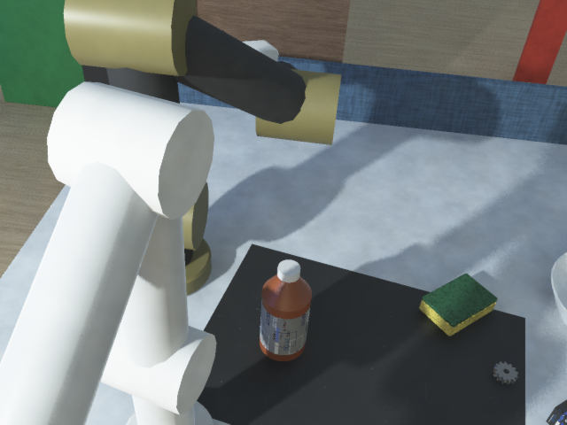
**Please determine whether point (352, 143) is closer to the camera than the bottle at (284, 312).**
No

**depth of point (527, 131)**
52.5 inches

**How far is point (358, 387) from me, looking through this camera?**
31.6 inches

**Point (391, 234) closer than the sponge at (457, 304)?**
No

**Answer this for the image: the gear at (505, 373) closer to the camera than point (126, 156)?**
No

